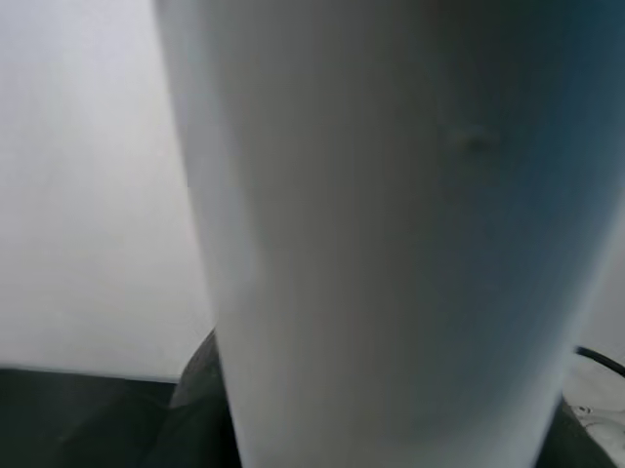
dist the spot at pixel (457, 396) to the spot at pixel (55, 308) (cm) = 47.1
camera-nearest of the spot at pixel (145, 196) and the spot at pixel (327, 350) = spot at pixel (327, 350)
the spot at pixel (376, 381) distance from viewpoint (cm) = 7.3
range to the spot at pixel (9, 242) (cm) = 39.3
